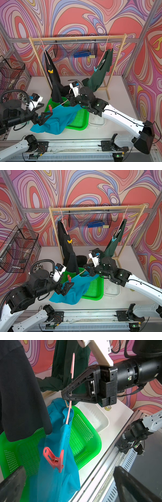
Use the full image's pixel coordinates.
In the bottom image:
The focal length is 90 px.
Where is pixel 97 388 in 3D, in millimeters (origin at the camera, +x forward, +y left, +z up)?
(194, -34, 63)

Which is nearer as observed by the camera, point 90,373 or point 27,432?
point 90,373

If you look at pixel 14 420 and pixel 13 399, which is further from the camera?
pixel 14 420

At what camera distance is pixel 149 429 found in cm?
45.0

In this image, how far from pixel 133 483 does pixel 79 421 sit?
40.5cm

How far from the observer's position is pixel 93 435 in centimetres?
43.4

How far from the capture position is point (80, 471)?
41.9 cm

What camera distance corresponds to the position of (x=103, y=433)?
0.564 metres

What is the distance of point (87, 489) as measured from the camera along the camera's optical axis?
394 mm

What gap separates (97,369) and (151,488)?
58.0 centimetres

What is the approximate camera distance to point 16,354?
0.113 meters

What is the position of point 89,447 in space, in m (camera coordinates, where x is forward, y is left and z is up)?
(0.456, -0.036, -0.121)

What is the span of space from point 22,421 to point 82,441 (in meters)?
0.336

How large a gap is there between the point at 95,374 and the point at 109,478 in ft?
1.424

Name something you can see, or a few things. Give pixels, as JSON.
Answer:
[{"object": "pink hanger", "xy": [68, 414]}, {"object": "red clothespin", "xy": [55, 461]}]

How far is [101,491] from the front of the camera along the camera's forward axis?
1.336ft

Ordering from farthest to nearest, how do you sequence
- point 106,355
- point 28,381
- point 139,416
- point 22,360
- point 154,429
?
point 139,416
point 154,429
point 106,355
point 28,381
point 22,360

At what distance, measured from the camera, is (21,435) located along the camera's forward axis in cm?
23.0
